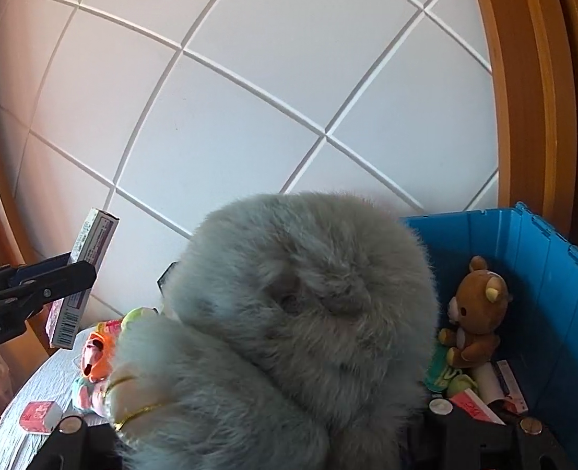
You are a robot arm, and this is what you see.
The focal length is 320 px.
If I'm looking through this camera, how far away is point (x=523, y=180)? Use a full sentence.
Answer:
From the viewpoint of this photo, point (x=523, y=180) is 62.8cm away.
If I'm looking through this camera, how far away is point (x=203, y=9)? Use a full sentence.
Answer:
From the viewpoint of this photo, point (x=203, y=9) is 63.6cm away.
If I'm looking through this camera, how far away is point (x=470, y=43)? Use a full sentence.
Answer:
From the viewpoint of this photo, point (x=470, y=43) is 61.5cm away.
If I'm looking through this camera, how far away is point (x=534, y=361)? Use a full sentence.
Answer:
From the viewpoint of this photo, point (x=534, y=361) is 40.0cm away.
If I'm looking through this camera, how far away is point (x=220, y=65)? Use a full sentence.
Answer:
From the viewpoint of this photo, point (x=220, y=65) is 69.4cm away.
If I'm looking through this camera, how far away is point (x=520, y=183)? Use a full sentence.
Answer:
From the viewpoint of this photo, point (x=520, y=183) is 63.0cm away.
